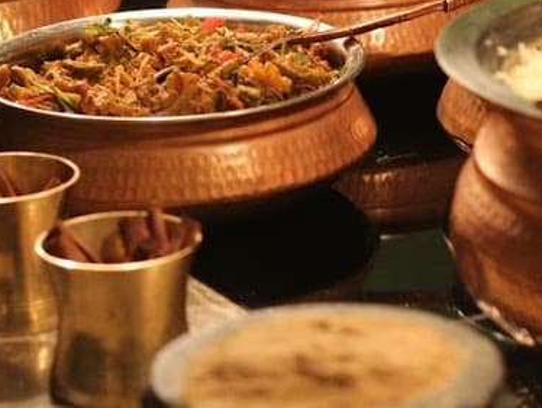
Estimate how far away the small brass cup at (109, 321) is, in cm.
175.9
